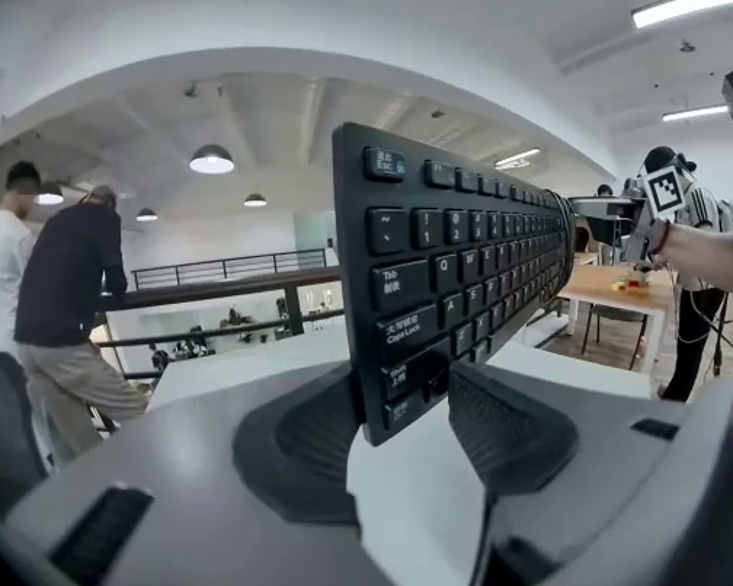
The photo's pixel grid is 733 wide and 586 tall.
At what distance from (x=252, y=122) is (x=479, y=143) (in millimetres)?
4017

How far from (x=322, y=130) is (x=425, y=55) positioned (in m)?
2.817

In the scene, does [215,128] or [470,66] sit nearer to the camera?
[470,66]

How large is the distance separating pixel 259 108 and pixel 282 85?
599 millimetres

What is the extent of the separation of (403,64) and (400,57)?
6.7 cm

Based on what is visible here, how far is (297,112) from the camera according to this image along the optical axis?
2.712 m

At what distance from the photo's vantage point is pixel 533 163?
3.203 m

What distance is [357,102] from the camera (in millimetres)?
2581

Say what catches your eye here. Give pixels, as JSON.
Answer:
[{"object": "keyboard", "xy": [479, 255]}]

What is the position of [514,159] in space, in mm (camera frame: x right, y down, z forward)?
(2786, -2540, 3130)

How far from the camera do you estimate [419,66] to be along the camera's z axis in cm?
100.0

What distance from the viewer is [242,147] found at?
3367 millimetres

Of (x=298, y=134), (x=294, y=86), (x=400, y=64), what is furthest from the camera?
(x=298, y=134)

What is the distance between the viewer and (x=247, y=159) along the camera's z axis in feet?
12.403

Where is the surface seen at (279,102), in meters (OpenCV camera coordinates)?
(-1.369, -2.653, 2.429)

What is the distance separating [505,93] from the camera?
1170 millimetres

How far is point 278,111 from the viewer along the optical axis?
261.0 centimetres

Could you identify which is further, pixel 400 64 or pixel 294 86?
pixel 294 86
